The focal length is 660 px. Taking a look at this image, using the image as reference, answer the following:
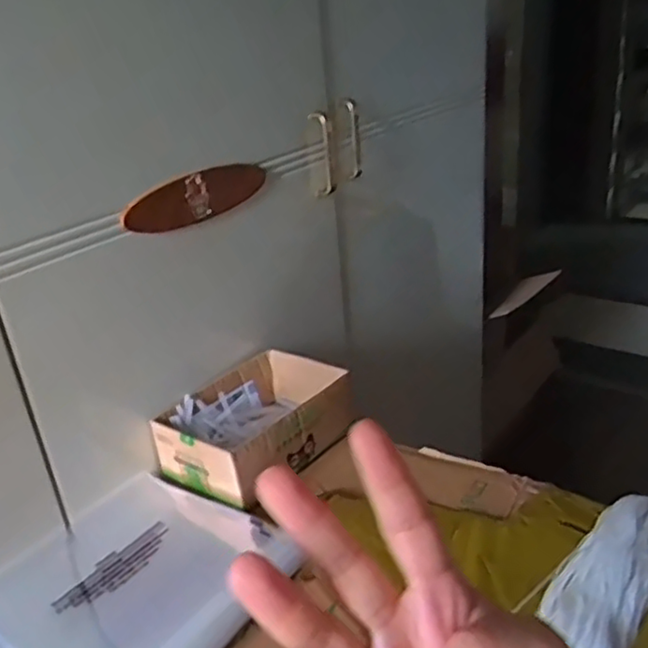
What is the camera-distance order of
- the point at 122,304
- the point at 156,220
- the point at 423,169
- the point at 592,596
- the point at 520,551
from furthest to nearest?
the point at 423,169, the point at 122,304, the point at 156,220, the point at 520,551, the point at 592,596

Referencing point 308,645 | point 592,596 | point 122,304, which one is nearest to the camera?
point 308,645

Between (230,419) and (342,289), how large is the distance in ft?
0.98

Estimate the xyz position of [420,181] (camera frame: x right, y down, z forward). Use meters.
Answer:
(0.201, -0.296, 1.376)

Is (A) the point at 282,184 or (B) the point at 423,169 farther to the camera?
(B) the point at 423,169

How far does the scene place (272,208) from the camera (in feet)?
2.81

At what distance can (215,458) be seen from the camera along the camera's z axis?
2.066 feet

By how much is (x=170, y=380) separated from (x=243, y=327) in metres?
0.12

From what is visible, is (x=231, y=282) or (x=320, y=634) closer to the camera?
(x=320, y=634)

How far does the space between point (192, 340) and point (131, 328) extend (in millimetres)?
83

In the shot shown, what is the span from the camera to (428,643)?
21.4 cm

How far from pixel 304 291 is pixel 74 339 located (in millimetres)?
308

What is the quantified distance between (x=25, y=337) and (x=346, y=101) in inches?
19.00

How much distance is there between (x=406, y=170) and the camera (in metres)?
1.39

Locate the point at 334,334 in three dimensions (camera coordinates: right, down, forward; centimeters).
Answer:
(1.5, 1.5, 94.6)

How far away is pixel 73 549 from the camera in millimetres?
644

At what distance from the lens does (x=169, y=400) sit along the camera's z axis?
2.744ft

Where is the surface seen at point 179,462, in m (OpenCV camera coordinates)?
(-0.147, 0.140, 0.673)

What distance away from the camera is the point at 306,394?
0.79m

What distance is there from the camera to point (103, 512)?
67.7 cm

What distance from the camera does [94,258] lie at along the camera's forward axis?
75.6 centimetres

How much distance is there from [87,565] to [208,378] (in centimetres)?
28.5
